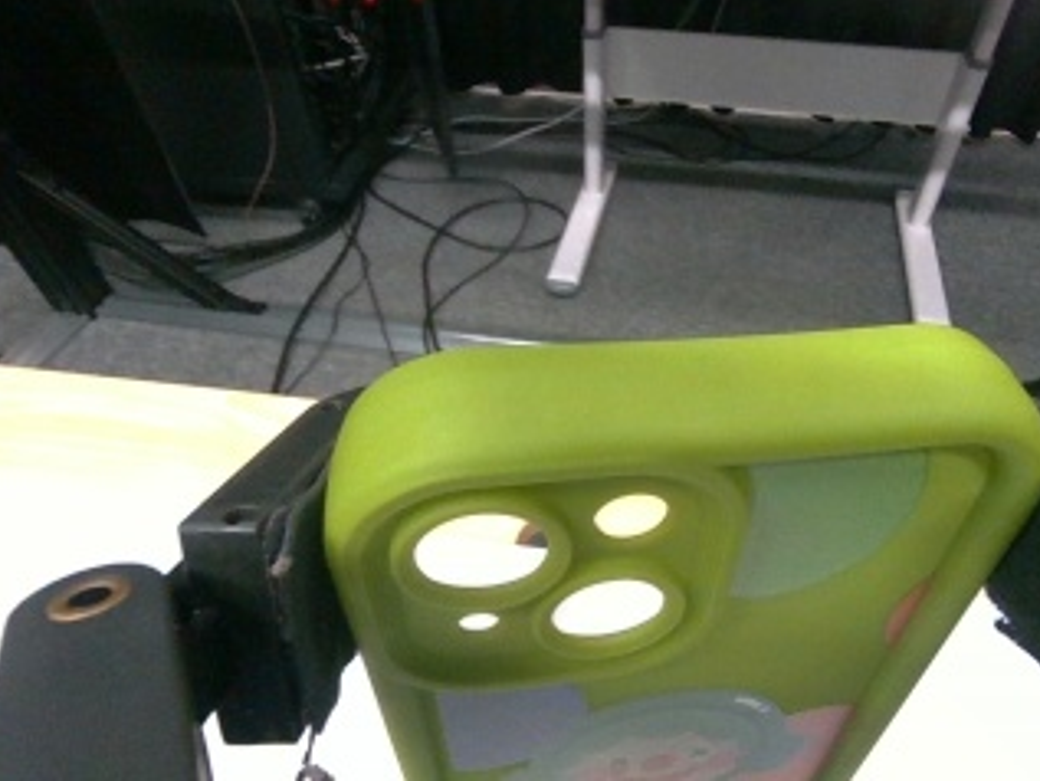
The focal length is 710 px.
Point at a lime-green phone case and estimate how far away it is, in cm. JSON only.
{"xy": [670, 533], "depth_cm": 7.4}
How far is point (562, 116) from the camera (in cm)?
195.6
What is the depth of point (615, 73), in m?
1.519
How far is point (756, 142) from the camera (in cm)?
190.5
